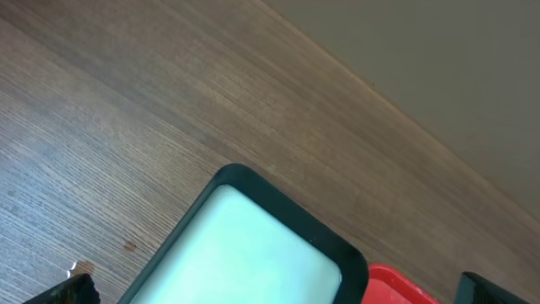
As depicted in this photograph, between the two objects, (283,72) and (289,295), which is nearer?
(289,295)

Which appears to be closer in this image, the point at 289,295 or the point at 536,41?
the point at 289,295

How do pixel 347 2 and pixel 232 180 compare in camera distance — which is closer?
pixel 232 180

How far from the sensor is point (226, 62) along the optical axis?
0.453 meters

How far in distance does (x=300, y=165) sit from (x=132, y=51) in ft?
0.758

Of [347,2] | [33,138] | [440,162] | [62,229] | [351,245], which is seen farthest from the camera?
[440,162]

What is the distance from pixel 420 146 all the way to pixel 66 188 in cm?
46.3

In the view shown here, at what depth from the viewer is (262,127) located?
43.1 centimetres

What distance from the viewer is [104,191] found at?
1.074ft

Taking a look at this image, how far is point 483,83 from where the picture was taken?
46.3 centimetres

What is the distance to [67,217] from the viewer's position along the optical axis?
1.001ft

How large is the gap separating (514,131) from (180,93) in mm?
453

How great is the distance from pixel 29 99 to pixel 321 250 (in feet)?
1.062

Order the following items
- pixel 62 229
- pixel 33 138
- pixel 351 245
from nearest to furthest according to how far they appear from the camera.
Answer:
pixel 62 229
pixel 33 138
pixel 351 245

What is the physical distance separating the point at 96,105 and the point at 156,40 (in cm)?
11.4

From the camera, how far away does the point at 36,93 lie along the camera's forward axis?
0.341 metres

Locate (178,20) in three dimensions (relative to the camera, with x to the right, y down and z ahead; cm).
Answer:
(-11.4, -16.3, 45.1)

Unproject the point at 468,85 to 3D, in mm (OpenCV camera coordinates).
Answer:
(266, -90, 475)

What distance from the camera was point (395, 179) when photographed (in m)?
0.482

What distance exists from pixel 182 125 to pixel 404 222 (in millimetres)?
302

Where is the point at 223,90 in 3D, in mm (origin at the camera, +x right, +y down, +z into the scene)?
(-56, -73, 431)

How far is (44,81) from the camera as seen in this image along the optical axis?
0.350m

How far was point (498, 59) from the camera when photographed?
43.4 cm
